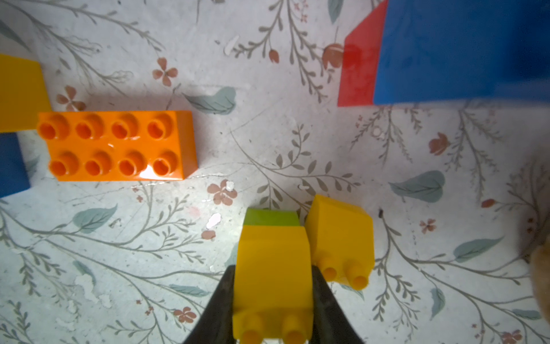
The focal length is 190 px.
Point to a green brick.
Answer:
[271, 217]

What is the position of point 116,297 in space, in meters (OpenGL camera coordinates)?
(-0.112, -0.086, -0.137)

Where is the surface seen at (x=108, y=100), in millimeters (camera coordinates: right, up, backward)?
(-90, 35, -104)

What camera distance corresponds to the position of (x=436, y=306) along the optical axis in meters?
0.14

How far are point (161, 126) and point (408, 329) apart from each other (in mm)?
210

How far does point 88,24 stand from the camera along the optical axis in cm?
9.5

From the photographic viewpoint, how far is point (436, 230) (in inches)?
4.93

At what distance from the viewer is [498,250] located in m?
0.13

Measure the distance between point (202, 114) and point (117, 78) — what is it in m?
0.05

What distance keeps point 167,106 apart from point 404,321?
0.21 metres

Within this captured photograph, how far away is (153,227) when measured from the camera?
0.12m

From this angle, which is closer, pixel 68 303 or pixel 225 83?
pixel 225 83

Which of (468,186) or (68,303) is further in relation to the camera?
(68,303)

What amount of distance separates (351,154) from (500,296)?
154mm

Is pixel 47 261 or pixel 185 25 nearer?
pixel 185 25

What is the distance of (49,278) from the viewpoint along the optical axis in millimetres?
133

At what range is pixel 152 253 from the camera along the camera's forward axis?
0.421 feet

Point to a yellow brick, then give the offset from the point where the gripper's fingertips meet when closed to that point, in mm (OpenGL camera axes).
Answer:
[272,247], offset (-1, 19, 13)

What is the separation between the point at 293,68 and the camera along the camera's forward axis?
101 mm
